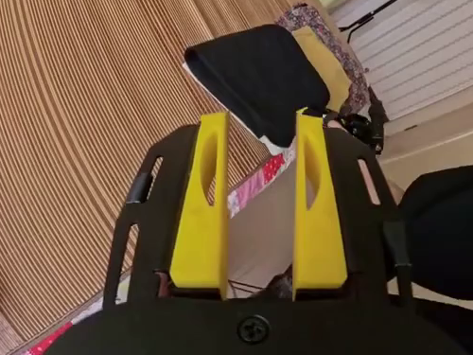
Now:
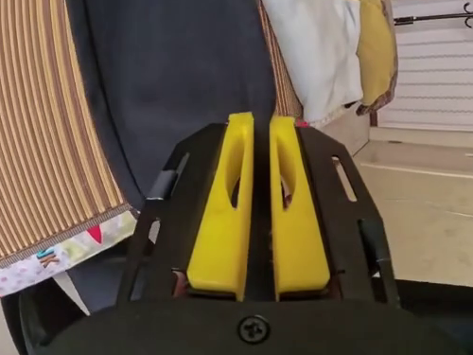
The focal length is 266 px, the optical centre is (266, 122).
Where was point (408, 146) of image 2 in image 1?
[422, 125]
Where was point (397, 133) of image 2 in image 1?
[409, 118]
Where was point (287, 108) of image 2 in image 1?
[253, 145]
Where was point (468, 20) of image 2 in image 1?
out of view
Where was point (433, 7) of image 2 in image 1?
out of view
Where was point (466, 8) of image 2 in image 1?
out of view
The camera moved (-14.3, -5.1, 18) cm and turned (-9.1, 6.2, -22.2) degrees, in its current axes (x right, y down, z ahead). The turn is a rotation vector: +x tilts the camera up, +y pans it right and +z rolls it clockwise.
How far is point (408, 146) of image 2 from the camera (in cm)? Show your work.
Same point in image 1: (422, 125)
Lens distortion: too large to triangulate
Depth ≈ 243.0 cm
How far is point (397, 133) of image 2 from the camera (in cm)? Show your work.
Same point in image 1: (409, 118)
Lens distortion: too large to triangulate
Depth ≈ 259.4 cm
